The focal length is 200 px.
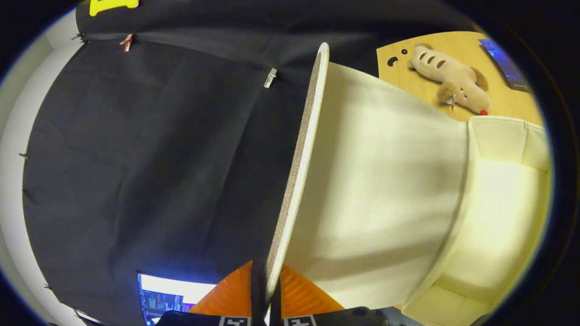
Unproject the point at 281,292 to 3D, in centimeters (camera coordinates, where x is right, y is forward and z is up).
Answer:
(-0.3, 8.5, -7.9)

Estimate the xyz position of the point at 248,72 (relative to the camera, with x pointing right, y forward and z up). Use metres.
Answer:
(-0.167, 0.768, 0.456)

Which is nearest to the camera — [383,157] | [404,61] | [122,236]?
[383,157]

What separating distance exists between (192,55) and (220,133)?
43.7 centimetres

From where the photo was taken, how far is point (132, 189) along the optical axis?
1.851 ft

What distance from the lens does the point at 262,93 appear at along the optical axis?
800 millimetres

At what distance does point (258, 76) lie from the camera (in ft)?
2.59

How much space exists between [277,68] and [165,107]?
1.680 ft

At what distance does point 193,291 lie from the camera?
49.8 cm

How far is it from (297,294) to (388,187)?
14.0 cm

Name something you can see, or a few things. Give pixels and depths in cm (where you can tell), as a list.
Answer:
- cream fabric storage box (503, 212)
- lit computer screen (171, 302): 44.9 cm
- pale white wall (5, 157)
- light wooden tabletop (503, 106)
- cream fabric-covered lid (298, 163)
- black cloth booth wall (147, 157): 59.7 cm

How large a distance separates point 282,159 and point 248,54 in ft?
1.85

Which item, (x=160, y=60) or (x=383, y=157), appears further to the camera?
(x=160, y=60)

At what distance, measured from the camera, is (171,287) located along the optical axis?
1.523ft

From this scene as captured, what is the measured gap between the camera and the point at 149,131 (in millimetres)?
603

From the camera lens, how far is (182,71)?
0.65 m

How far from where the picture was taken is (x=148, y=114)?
60.0cm

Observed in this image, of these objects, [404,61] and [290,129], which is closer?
[404,61]
